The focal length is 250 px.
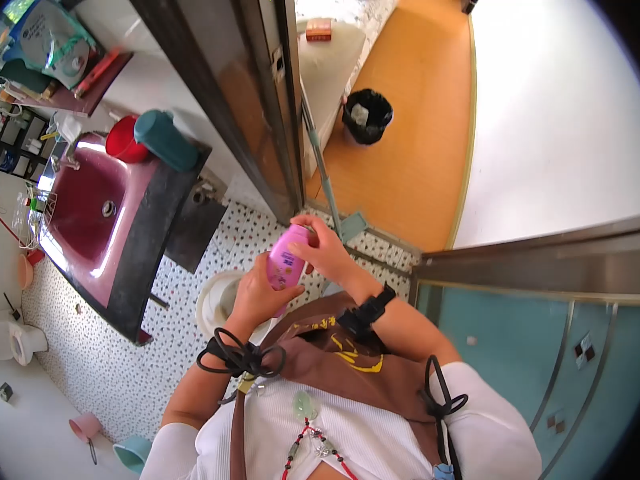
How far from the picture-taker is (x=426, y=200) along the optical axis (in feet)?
4.191

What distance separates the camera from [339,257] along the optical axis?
0.394 meters

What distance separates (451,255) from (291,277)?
842 mm

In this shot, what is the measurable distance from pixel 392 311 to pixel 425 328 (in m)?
0.060

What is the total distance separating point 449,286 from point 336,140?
96.0 cm

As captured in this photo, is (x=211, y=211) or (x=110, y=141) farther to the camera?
(x=211, y=211)

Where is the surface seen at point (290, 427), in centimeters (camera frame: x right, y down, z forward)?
(-2.4, 17.6, 18.0)

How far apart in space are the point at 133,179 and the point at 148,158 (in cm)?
6.9

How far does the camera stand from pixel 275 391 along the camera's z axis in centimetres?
22.3

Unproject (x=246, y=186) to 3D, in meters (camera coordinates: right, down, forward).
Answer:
(-0.378, -0.275, 1.205)

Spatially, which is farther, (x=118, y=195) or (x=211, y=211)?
(x=211, y=211)

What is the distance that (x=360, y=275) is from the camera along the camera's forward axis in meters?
0.385

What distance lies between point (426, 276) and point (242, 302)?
36.16 inches

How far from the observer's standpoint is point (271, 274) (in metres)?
0.405

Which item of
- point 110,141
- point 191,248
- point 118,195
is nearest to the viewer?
point 110,141

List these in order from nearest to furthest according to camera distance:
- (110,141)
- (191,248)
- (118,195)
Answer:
(110,141)
(118,195)
(191,248)

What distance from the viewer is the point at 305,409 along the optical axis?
0.200 meters

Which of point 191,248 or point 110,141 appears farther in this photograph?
point 191,248

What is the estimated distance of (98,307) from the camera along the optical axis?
1.371ft

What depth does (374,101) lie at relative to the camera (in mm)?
1053

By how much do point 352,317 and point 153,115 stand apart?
18.91 inches

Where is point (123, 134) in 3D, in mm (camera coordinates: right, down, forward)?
(-449, -249, 393)

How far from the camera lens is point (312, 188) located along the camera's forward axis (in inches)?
47.78
